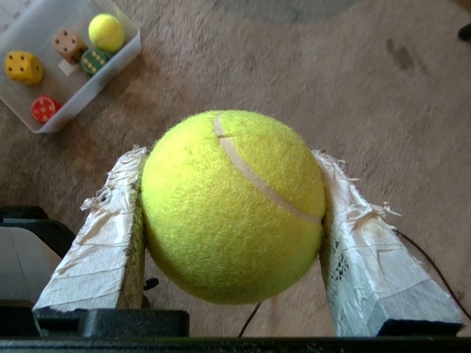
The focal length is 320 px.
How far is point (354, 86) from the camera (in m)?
0.66
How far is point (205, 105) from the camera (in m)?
0.65
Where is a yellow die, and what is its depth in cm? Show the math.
Position in the image: (22, 64)
Edges: (19, 82), (28, 52)
Size in the image = sqrt((28 - 19)^2 + (82 - 52)^2) = 31 px
Actual size: about 5.9 cm
Distance from the camera = focal length * actual size / size in the image = 320 * 5.9 / 31 = 60.9 cm
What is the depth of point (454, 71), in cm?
66.5
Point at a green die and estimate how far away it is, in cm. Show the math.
Position in the image: (94, 59)
Edges: (83, 69), (101, 51)
Size in the image = sqrt((101 - 83)^2 + (69 - 51)^2) = 25 px
Actual size: about 4.7 cm
Distance from the camera = focal length * actual size / size in the image = 320 * 4.7 / 25 = 60.2 cm
